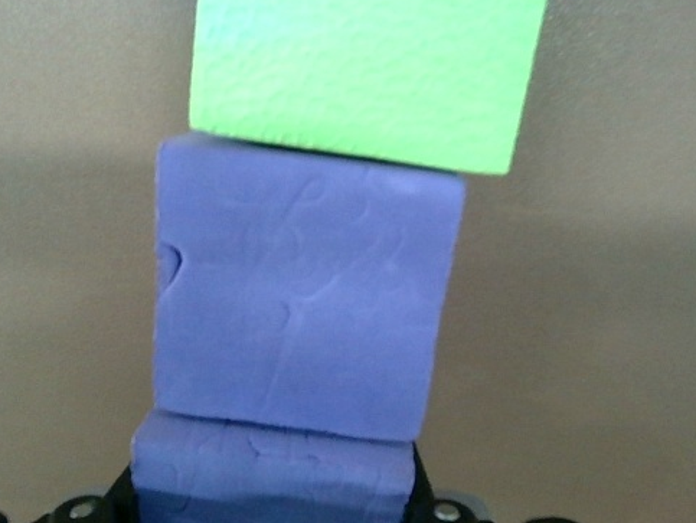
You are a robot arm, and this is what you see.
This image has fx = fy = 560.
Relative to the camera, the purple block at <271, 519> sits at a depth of 11.6 cm.
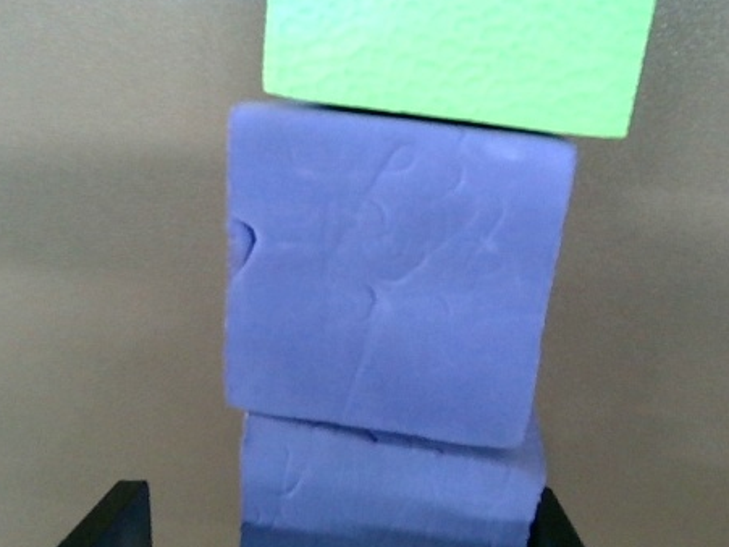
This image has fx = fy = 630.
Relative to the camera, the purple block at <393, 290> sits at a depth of 11.1 cm.
